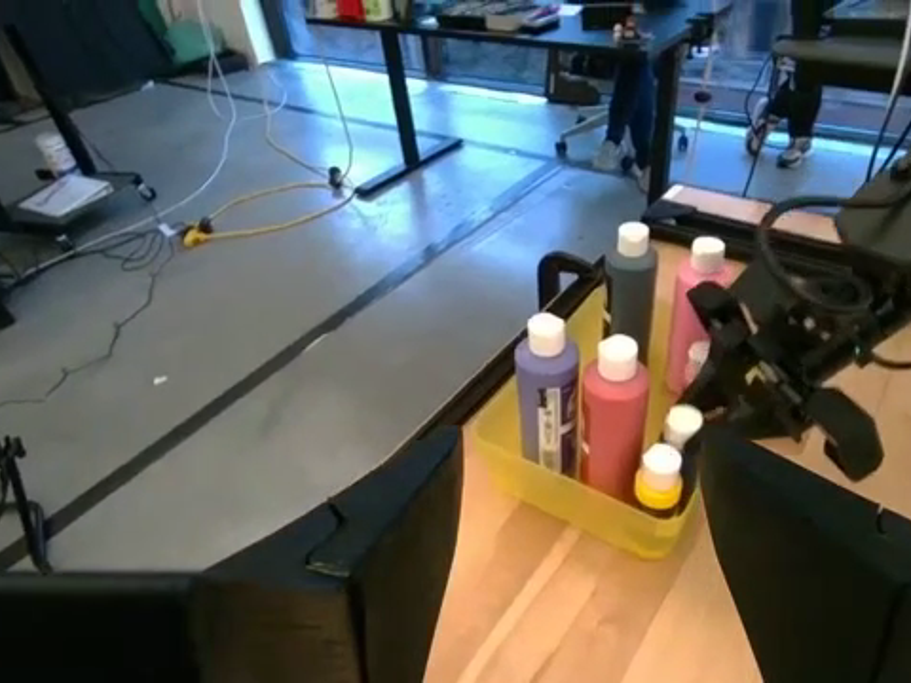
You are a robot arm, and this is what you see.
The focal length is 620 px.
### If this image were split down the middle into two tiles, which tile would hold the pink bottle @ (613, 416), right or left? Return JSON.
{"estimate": "right"}

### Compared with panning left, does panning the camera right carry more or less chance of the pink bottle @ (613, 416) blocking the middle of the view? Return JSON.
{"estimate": "more"}

